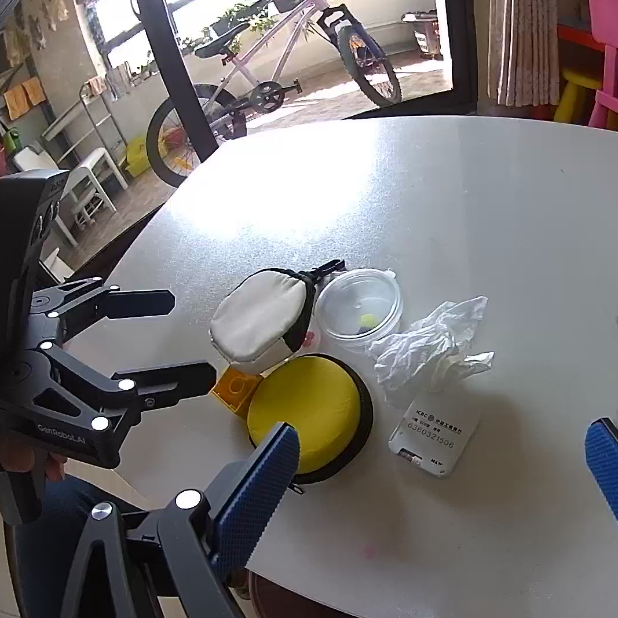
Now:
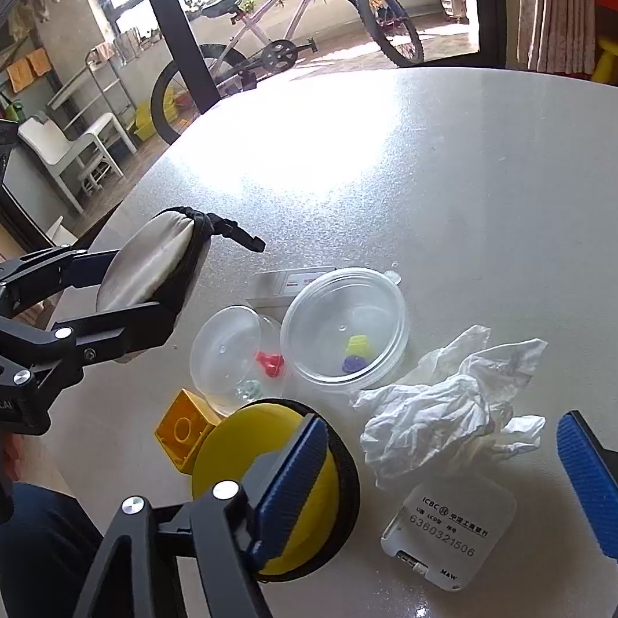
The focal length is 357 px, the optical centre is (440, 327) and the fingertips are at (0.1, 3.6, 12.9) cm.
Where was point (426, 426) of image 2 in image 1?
[416, 350]
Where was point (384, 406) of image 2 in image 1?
[388, 346]
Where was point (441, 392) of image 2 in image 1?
[424, 332]
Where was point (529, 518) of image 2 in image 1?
[490, 423]
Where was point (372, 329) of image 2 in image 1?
[378, 305]
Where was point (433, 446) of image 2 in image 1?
[421, 362]
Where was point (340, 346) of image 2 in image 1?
[355, 319]
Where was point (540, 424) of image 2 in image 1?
[490, 355]
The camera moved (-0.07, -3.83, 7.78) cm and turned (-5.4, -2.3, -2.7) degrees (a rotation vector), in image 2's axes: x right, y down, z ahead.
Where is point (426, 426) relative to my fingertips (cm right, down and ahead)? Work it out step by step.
Match in image 1: (416, 350)
Lens distortion: small
Without the rotation = (416, 350) rotated by (5.4, 2.3, 2.7) degrees = (430, 315)
Shift in y = 315 - 426 = -111 px
Pixels from centre = 315 - 327 = -12 px
Depth = (focal length * move down - pixels from centre * move ahead) / shift = (357 * (-3.83) - (-12) * 7.78) / (-111) = (-1367.31 - (-93.36)) / (-111) = -1273.95 / (-111) = 11.5 cm
Right of the camera = (x - centre x) * depth / focal length = (426 - 440) * 11.5 / 357 = -0.5 cm
Down from the camera = (y - centre y) * depth / focal length = (426 - 327) * 11.5 / 357 = 3.2 cm
Offset = (right, down, depth) - fingertips = (-0.5, 3.2, 11.5) - (0.1, 3.6, 12.9) = (-0.6, -0.4, -1.4) cm
If I closed now, would that point be between the fingertips? yes
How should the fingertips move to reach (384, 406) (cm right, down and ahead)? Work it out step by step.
Match in image 1: (388, 346)
Lens distortion: small
Without the rotation = (388, 346) rotated by (5.4, 2.3, 2.7) degrees = (403, 310)
Shift in y = 310 - 406 = -96 px
Pixels from centre = 310 - 327 = -17 px
Depth = (focal length * move down - pixels from centre * move ahead) / shift = (357 * (-3.83) - (-17) * 7.78) / (-96) = (-1367.31 - (-132.26)) / (-96) = -1235.05 / (-96) = 12.9 cm
Right of the camera = (x - centre x) * depth / focal length = (384 - 440) * 12.9 / 357 = -2.0 cm
Down from the camera = (y - centre y) * depth / focal length = (406 - 327) * 12.9 / 357 = 2.9 cm
Offset = (right, down, depth) - fingertips = (-2.0, 2.9, 12.9) - (0.1, 3.6, 12.9) = (-2.1, -0.7, 0.0) cm
If I closed now, would that point be between the fingertips? maybe
